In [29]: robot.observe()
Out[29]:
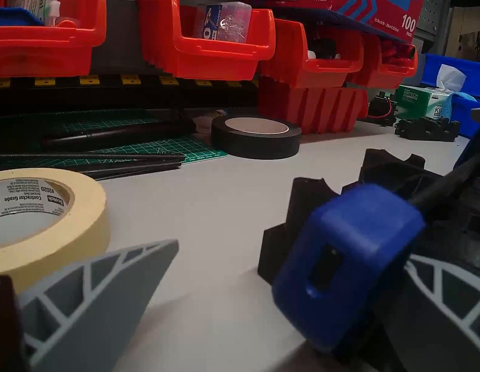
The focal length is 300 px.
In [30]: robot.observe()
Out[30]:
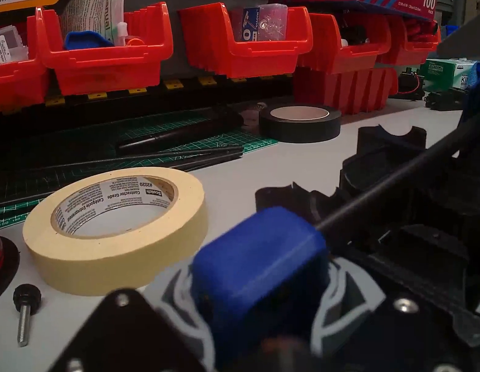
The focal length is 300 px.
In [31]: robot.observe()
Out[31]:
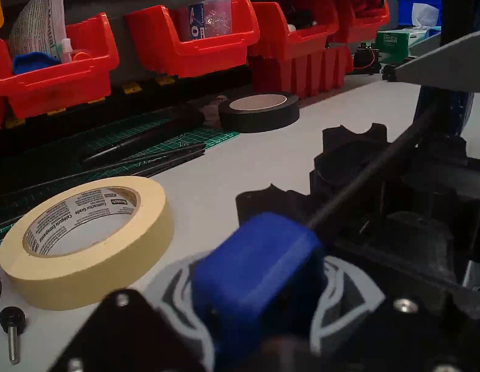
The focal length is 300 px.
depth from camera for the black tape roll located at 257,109 35.9 cm
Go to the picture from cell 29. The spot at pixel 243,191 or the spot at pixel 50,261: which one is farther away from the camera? The spot at pixel 243,191
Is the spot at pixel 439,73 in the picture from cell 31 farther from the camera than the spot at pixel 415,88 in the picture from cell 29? No
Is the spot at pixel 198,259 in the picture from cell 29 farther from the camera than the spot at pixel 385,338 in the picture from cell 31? Yes
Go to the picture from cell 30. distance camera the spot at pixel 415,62 42.4 cm
